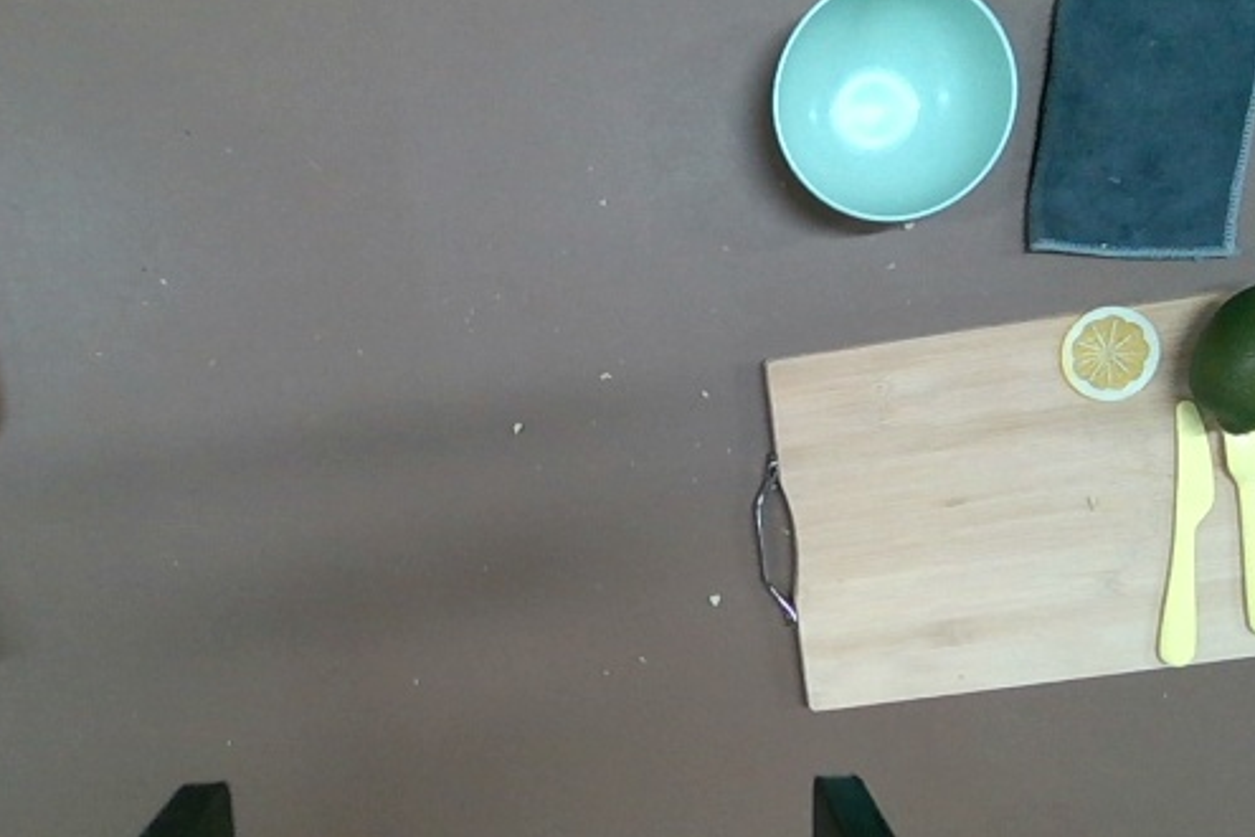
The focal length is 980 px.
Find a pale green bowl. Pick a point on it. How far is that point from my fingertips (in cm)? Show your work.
Where the fingertips would meet: at (526, 795), depth ≈ 16.4 cm
Pale green bowl: at (898, 79), depth ≈ 57.7 cm
Forward = object depth − fingertip depth = 57.7 − 16.4 = 41.3 cm
Right of the fingertips ≈ 19.2 cm
Down from the fingertips ≈ -27.1 cm
Distance = √(forward² + right² + down²) = √(41.3² + 19.2² + (-27.1)²) = 53.0 cm
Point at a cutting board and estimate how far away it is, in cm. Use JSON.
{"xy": [977, 508], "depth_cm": 62.0}
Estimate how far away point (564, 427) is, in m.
0.637
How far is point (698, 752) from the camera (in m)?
0.673
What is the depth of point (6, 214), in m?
0.631
